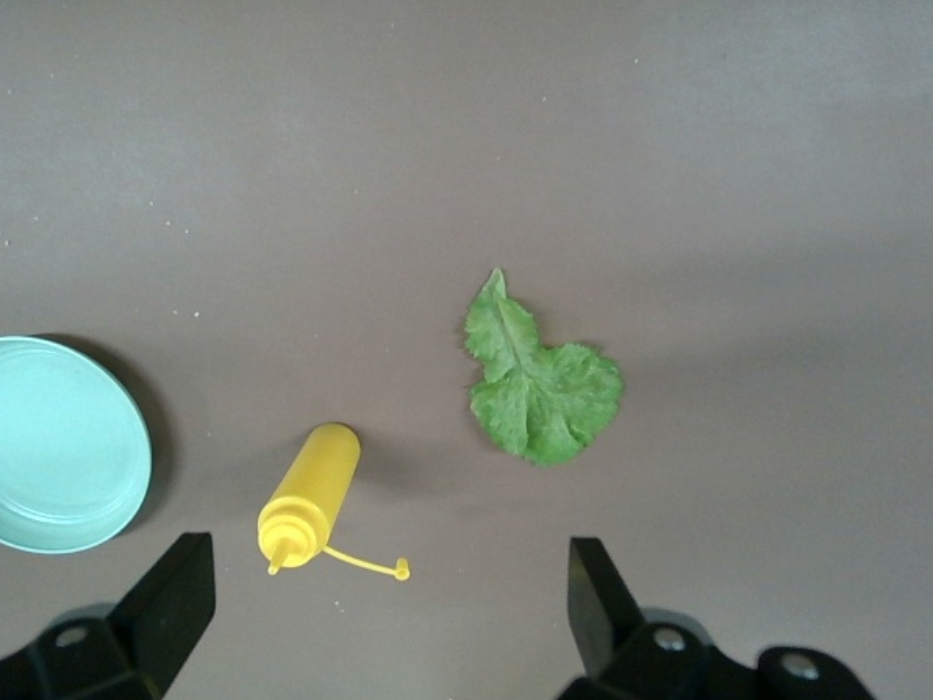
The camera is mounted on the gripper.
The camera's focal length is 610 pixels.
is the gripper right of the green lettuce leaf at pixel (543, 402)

no

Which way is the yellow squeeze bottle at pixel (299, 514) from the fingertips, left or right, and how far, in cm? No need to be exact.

8 centimeters left

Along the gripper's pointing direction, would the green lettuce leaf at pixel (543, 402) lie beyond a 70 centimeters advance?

no

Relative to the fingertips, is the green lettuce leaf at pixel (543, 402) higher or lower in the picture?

higher

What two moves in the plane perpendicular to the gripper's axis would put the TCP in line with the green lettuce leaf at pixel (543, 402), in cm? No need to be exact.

10 centimeters right / 4 centimeters down

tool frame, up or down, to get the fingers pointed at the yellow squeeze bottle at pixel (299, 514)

down

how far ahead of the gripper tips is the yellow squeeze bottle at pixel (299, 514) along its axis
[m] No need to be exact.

0.21 meters

